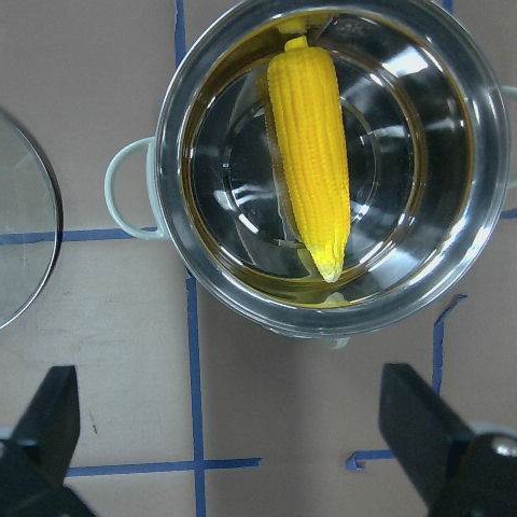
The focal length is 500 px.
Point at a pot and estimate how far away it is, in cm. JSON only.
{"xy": [425, 121], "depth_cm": 38.2}
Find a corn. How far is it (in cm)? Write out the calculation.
Location: (302, 75)
Opposite edges: (296, 37), (331, 281)
Span in pixels = √((331 − 296)² + (281 − 37)²) = 246 px
True span ≈ 18.7 cm
Distance from the camera = focal length × true span / span in pixels = 500 × 18.7 / 246 = 38.0 cm
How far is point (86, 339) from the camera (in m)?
0.485
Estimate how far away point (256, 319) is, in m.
0.352
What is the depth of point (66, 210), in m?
0.467
